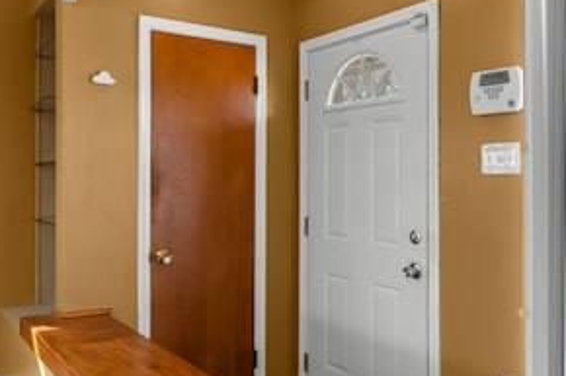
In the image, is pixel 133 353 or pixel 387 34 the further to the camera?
pixel 387 34

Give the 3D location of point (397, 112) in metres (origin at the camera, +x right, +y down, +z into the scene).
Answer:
(0.59, -0.39, 2.99)

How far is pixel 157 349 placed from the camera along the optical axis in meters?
2.45

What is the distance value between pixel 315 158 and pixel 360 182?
0.44 metres

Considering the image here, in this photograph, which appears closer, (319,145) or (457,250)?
(457,250)

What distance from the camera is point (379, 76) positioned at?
311 centimetres

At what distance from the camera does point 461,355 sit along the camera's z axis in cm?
265

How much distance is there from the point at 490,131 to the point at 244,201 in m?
1.57

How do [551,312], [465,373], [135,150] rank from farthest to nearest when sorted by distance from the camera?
1. [135,150]
2. [465,373]
3. [551,312]

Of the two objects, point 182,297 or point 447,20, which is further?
point 182,297

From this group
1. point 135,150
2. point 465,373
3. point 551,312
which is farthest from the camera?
point 135,150

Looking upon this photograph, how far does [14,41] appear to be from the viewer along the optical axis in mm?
3466

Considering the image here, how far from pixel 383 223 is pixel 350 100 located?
0.73 metres

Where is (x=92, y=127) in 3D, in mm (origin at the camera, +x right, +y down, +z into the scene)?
(-971, -313, 3041)

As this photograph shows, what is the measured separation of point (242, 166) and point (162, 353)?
1.41 m

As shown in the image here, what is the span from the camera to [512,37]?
2372 mm

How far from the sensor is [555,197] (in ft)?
6.97

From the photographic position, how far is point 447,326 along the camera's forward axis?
2720 millimetres

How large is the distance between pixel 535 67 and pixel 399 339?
150cm

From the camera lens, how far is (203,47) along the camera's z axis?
338cm

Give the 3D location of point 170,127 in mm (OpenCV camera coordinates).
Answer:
(-621, -340, 3295)

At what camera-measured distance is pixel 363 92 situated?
322 centimetres

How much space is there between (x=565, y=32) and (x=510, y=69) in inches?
11.6
